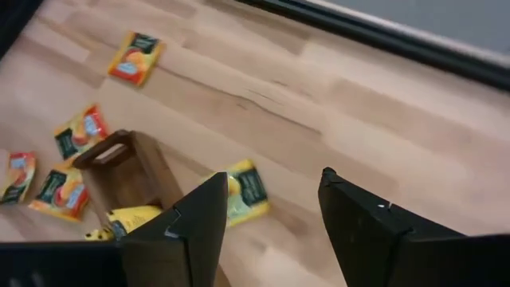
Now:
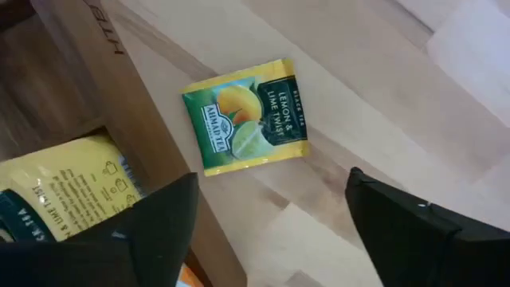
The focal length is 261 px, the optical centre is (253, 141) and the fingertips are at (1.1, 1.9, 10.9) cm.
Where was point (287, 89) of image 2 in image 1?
[252, 175]
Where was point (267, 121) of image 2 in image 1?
[244, 194]
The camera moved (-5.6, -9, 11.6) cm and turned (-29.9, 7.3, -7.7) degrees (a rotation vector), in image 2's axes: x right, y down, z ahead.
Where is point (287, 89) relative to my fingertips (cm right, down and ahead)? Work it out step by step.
Match in image 1: (252, 175)
Lens distortion: small
Without the rotation = (252, 175) rotated by (29.9, -7.3, 7.7) degrees = (221, 30)
Disparity in x = 221 - 287 = -66 px
Pixels from centre = 221 - 253 = -32 px
Depth = (focal length * move right - pixels from centre * move ahead) / disparity = (261 * (-5.6) - (-32) * 11.6) / (-66) = (-1461.6 - (-371.2)) / (-66) = -1090.4 / (-66) = 16.5 cm
Right of the camera = (x - centre x) * depth / focal length = (287 - 253) * 16.5 / 261 = 2.1 cm
Down from the camera = (y - centre y) * depth / focal length = (89 - 141) * 16.5 / 261 = -3.3 cm
Offset = (right, down, depth) - fingertips = (2.1, -3.3, 16.5) - (1.1, 1.9, 10.9) = (1.0, -5.2, 5.6) cm
Between the fingers? no
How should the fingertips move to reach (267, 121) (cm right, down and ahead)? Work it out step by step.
Match in image 1: (244, 194)
Lens distortion: small
Without the rotation = (244, 194) rotated by (29.9, -7.3, 7.7) degrees = (211, 50)
Disparity in y = 50 - 121 = -71 px
Pixels from centre = 50 - 141 = -91 px
Depth = (focal length * move down - pixels from centre * move ahead) / disparity = (261 * (-9) - (-91) * 11.6) / (-71) = (-2349 - (-1055.6)) / (-71) = -1293.4 / (-71) = 18.2 cm
Right of the camera = (x - centre x) * depth / focal length = (267 - 253) * 18.2 / 261 = 1.0 cm
Down from the camera = (y - centre y) * depth / focal length = (121 - 141) * 18.2 / 261 = -1.4 cm
Offset = (right, down, depth) - fingertips = (1.0, -1.4, 18.2) - (1.1, 1.9, 10.9) = (-0.1, -3.3, 7.3) cm
Between the fingers? no
